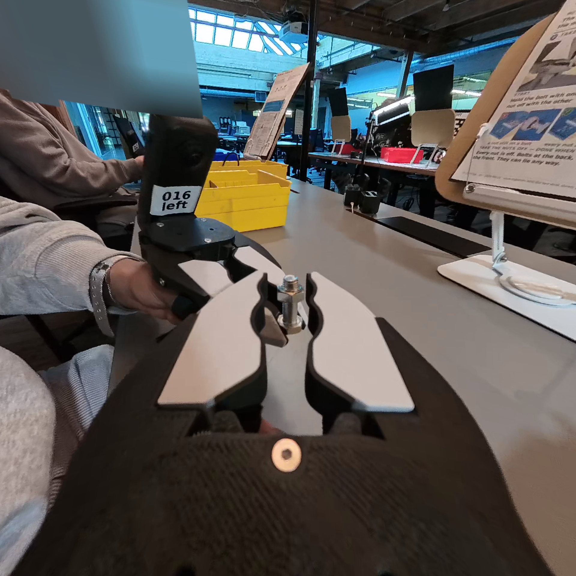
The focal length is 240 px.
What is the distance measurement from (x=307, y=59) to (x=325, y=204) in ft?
3.791

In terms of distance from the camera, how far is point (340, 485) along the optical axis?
46 millimetres

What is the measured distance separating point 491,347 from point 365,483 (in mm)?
314

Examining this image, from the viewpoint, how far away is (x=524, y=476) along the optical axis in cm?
16.9

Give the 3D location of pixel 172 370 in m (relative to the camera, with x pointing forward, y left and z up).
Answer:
(0.072, 0.035, -0.025)

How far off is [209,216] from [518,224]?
2.312 m

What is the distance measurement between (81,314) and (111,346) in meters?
1.372

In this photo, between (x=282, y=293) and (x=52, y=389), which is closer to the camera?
(x=282, y=293)

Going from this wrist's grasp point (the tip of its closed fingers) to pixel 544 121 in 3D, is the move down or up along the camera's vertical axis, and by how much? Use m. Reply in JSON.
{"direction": "up", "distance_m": 0.190}

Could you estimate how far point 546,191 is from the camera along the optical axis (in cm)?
27.4

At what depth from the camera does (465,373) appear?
243 mm

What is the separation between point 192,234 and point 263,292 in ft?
0.374

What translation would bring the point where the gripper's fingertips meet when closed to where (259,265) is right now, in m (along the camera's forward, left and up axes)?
(0.052, 0.023, 0.012)

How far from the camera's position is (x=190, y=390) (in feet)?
0.220

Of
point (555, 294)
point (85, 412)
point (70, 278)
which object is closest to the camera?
point (70, 278)

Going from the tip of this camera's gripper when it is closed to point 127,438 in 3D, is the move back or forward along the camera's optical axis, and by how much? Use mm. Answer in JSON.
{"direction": "back", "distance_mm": 89}

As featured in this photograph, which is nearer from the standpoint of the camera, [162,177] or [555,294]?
[162,177]

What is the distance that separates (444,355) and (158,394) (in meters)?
0.286

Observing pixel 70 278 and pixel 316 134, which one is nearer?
pixel 70 278

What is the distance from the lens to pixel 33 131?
27.55 inches

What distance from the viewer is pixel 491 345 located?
0.275m

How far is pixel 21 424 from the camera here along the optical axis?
189 millimetres

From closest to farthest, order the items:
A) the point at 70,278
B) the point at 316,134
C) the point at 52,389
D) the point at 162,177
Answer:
the point at 162,177 < the point at 70,278 < the point at 52,389 < the point at 316,134

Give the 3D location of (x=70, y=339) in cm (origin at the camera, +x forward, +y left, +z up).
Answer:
(107.0, 96.2, -22.8)

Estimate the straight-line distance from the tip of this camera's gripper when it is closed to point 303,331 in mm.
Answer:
155

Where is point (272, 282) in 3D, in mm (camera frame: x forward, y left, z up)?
(182, 12, 4)

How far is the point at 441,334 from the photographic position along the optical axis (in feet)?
0.952
